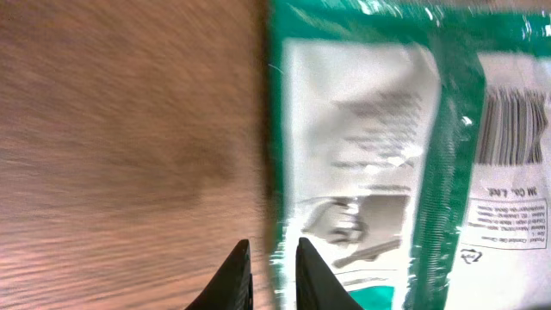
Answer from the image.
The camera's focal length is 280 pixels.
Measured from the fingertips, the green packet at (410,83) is 9.6 centimeters away.
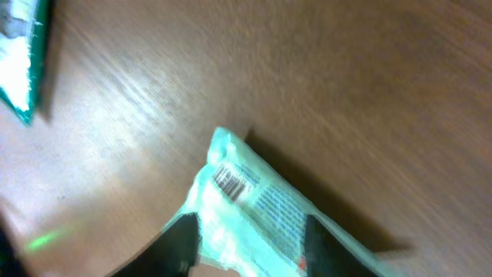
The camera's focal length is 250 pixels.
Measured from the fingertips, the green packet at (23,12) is 28.0 centimeters away.
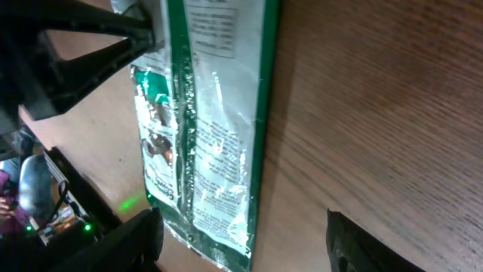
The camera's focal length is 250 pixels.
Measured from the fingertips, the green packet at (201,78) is 9.9 centimeters away.
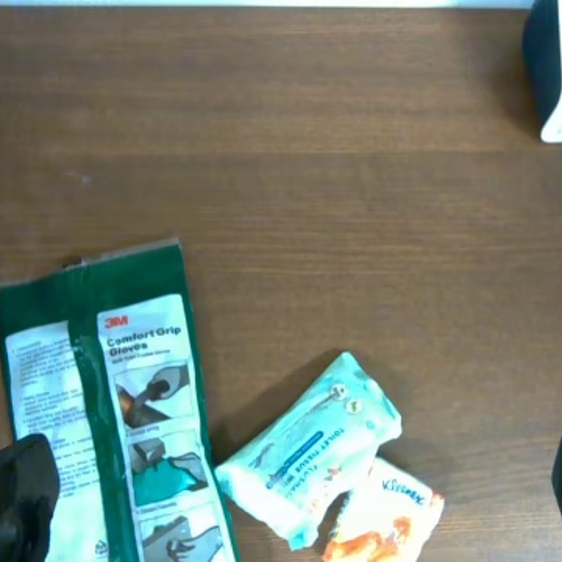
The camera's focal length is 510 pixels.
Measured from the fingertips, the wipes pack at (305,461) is 23.7 centimeters away.
